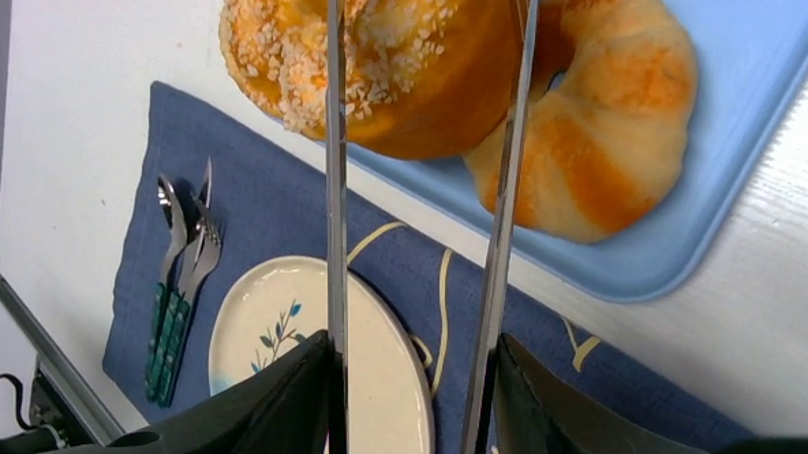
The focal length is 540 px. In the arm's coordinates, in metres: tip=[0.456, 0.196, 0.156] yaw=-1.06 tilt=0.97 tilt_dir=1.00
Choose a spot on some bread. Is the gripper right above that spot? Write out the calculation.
Bread: at (605, 138)
Going straight down, the gripper lands at: (578, 302)
Error right in the image ≈ 0.026 m
Error up in the image ≈ 0.068 m
Image right, in the arm's axes = (cos(yaw), sin(yaw)) = (cos(-1.06), sin(-1.06)) = (0.489, -0.872)
Image up, in the arm's axes = (-sin(yaw), cos(yaw)) = (0.872, 0.489)
Move = error right × image right + error up × image up = 0.026 × (0.489, -0.872) + 0.068 × (0.872, 0.489) = (0.072, 0.011) m
Goal = tip + move = (0.456, 0.196) + (0.072, 0.011) = (0.528, 0.207) m
Length of the move = √(0.072² + 0.011²) = 0.073 m
Lined up (within 0.02 m)? 0.073 ≥ 0.02, so no
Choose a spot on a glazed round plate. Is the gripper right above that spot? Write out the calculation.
Glazed round plate: at (275, 306)
Going straight down, the gripper lands at: (578, 302)
Error right in the image ≈ -0.217 m
Error up in the image ≈ -0.017 m
Image right, in the arm's axes = (cos(yaw), sin(yaw)) = (cos(-1.06), sin(-1.06)) = (0.489, -0.872)
Image up, in the arm's axes = (-sin(yaw), cos(yaw)) = (0.872, 0.489)
Move = error right × image right + error up × image up = -0.217 × (0.489, -0.872) + (-0.017) × (0.872, 0.489) = (-0.121, 0.181) m
Goal = tip + move = (0.456, 0.196) + (-0.121, 0.181) = (0.335, 0.377) m
Length of the move = √((-0.121)² + 0.181²) = 0.218 m
Lined up (within 0.02 m)? 0.218 ≥ 0.02, so no
